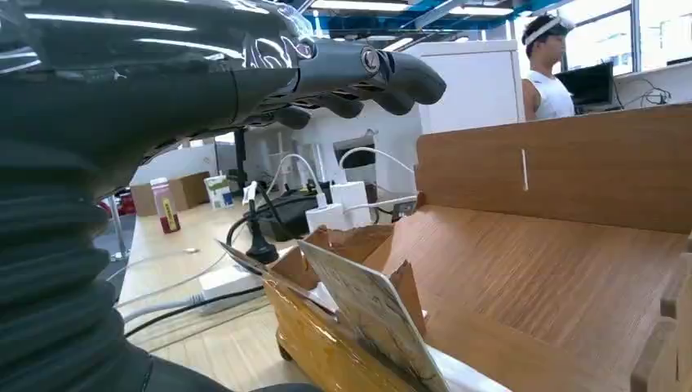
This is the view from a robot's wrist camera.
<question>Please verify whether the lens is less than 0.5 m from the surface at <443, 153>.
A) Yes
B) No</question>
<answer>A</answer>
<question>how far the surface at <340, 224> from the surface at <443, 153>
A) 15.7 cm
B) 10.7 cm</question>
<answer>A</answer>
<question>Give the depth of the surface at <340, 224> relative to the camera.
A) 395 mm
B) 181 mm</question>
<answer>A</answer>
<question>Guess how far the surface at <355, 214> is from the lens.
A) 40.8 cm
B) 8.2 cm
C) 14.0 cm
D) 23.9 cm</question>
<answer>A</answer>
